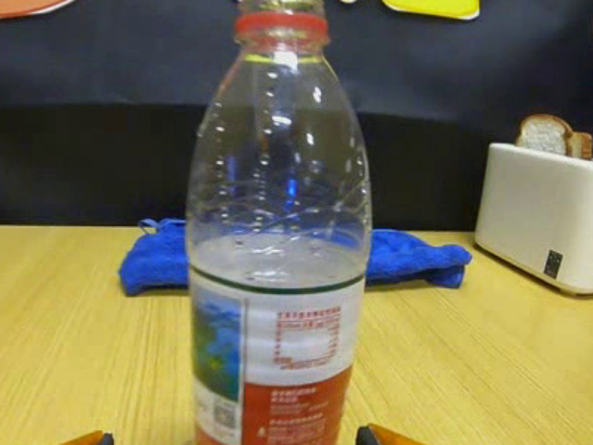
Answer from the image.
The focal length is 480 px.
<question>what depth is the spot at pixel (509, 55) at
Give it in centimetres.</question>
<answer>about 56.2 cm</answer>
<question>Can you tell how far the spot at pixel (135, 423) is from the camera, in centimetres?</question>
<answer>about 20.6 cm</answer>
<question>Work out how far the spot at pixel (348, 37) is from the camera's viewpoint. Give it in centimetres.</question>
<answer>about 53.4 cm</answer>
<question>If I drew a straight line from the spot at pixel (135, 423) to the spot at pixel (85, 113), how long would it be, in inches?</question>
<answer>about 17.2 in</answer>
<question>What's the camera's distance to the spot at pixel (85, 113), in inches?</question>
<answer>about 20.0 in</answer>
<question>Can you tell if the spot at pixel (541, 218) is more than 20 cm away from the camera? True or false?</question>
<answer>true</answer>
